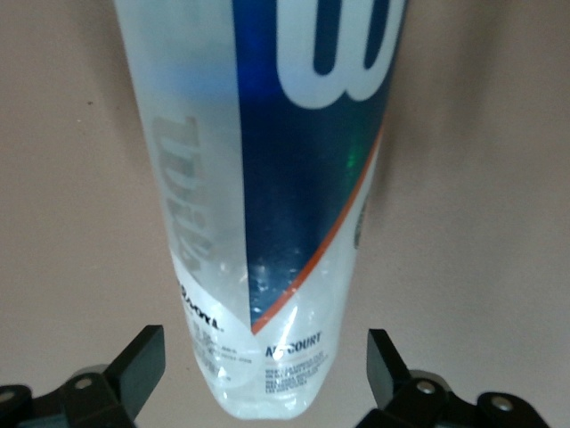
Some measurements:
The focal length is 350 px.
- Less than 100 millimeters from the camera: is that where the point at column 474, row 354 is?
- No.
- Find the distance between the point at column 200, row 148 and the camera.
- 79 millimeters, roughly.
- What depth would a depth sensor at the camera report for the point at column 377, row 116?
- 88 millimeters, roughly.
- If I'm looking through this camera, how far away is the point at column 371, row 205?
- Maybe 174 millimeters.
